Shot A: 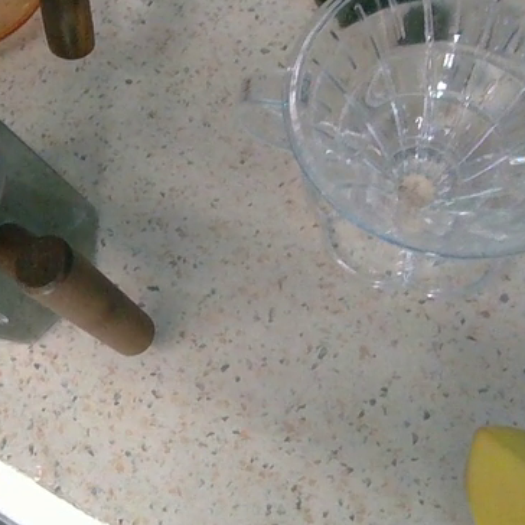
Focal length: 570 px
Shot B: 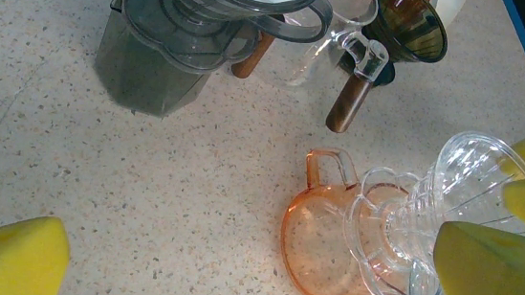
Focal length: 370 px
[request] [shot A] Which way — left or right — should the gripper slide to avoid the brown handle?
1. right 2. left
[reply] 1
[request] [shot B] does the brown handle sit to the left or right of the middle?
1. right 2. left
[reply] 1
